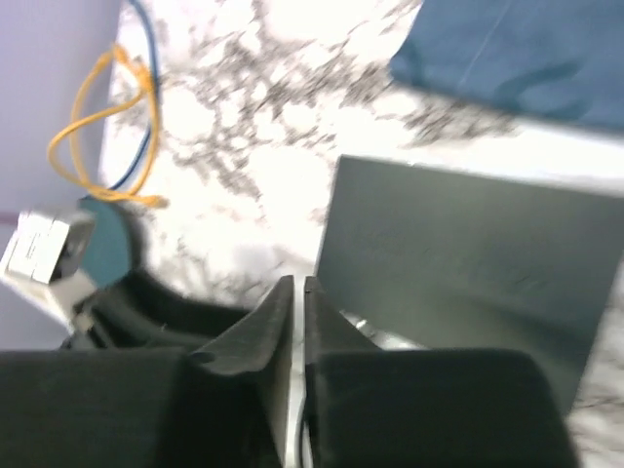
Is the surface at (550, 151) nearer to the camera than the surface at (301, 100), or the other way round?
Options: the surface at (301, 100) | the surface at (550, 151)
the surface at (550, 151)
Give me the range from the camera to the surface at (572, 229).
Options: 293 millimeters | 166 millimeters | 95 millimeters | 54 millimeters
166 millimeters
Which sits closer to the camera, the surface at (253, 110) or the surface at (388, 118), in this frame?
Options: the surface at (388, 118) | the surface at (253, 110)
the surface at (388, 118)
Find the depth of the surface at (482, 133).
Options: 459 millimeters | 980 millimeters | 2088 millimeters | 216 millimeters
216 millimeters
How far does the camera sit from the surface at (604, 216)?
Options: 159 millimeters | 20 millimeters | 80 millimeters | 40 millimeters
159 millimeters
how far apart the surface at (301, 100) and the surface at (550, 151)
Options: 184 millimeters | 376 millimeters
184 millimeters
